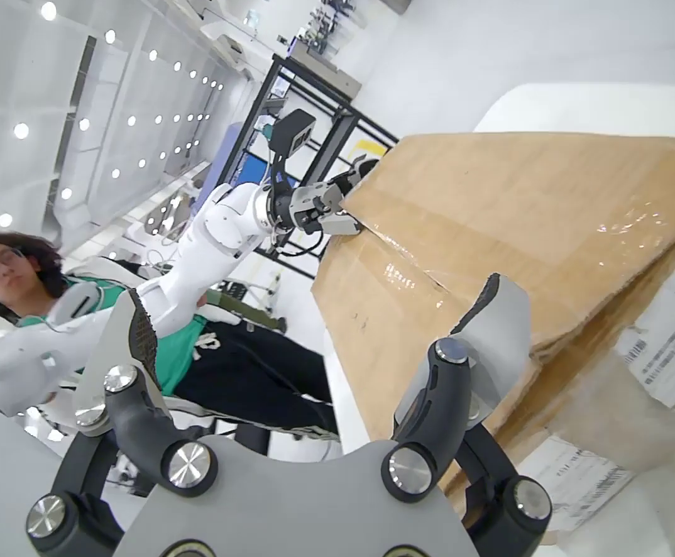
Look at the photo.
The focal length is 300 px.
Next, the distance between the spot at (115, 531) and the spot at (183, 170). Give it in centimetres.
around 624.7 cm
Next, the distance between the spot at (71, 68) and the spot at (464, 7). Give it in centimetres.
around 395.7 cm
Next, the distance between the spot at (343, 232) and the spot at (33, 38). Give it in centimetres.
around 406.0 cm
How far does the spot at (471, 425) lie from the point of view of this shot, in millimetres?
around 83 mm
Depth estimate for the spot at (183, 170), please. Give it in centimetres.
around 524.7 cm
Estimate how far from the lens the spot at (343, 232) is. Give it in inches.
around 13.8 in
